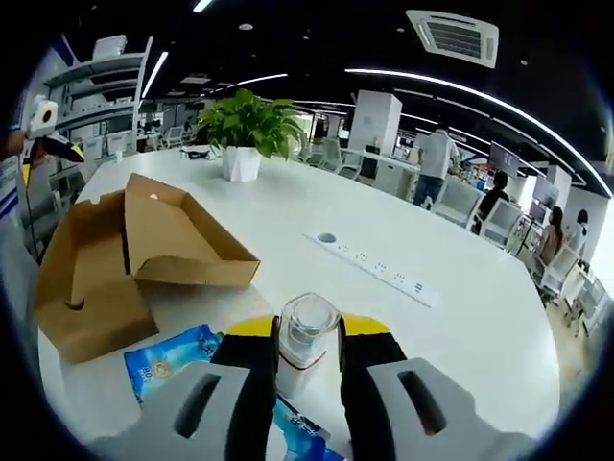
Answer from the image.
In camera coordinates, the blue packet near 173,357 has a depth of 12.1 centimeters.
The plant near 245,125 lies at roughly 57.3 centimeters from the camera.
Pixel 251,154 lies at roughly 64.8 centimeters from the camera.
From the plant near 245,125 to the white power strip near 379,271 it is 57.4 centimeters.
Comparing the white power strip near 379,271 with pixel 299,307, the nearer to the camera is pixel 299,307.
